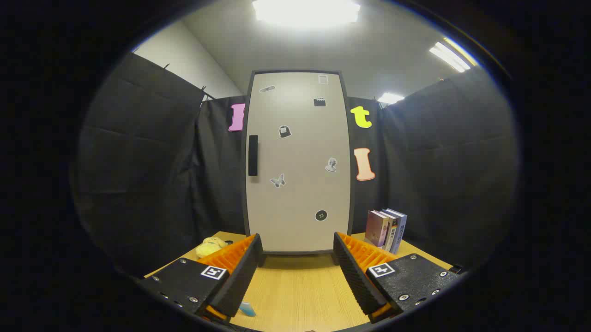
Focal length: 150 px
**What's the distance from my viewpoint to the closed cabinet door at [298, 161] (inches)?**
It's about 18.0 in away.

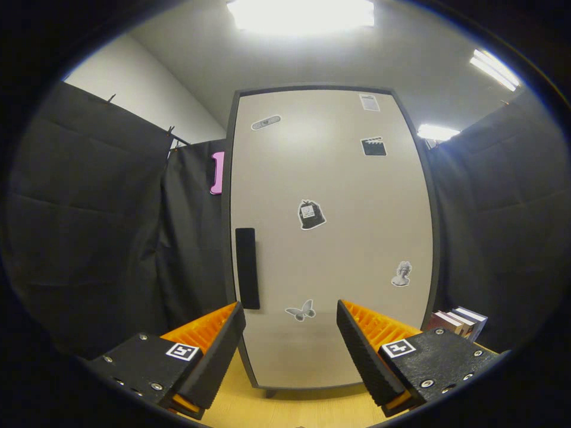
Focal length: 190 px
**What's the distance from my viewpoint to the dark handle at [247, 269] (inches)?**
It's about 10.6 in away.

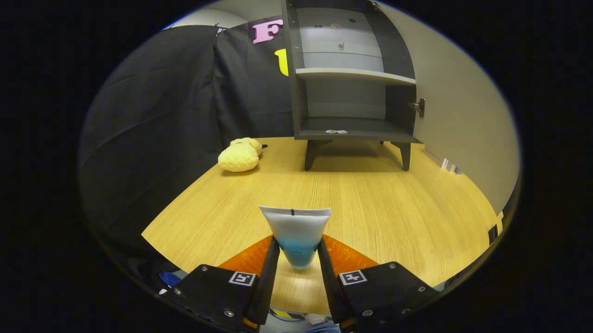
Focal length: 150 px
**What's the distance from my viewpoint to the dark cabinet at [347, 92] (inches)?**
It's about 6.1 in away.

